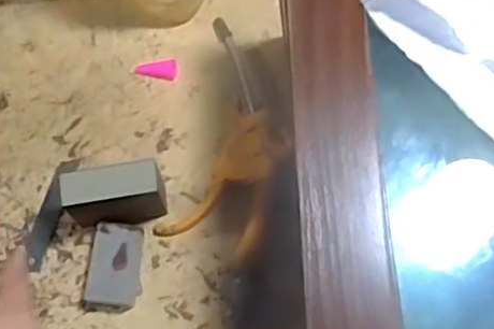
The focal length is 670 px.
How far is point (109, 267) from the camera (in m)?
0.503
